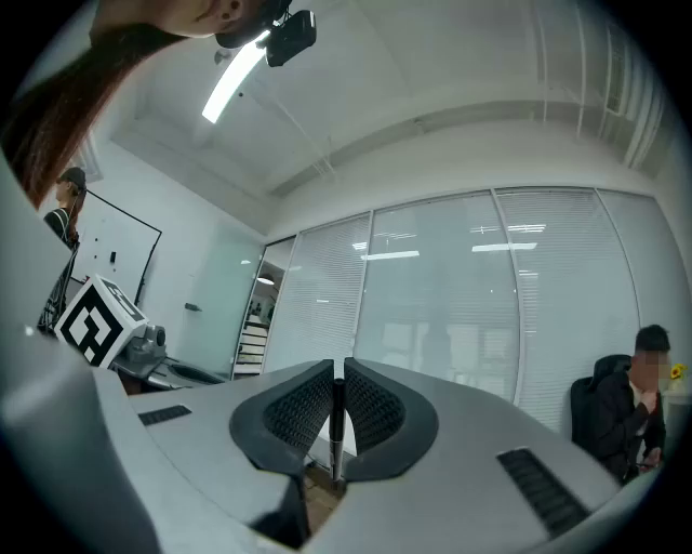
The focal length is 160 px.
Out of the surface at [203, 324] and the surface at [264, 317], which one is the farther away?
The surface at [264, 317].
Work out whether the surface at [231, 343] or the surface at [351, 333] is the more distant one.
The surface at [231, 343].
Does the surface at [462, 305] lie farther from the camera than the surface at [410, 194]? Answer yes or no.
No.
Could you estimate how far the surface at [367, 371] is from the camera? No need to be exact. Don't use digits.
Nine centimetres.
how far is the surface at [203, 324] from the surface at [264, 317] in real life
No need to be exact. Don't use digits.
Ninety-three centimetres.
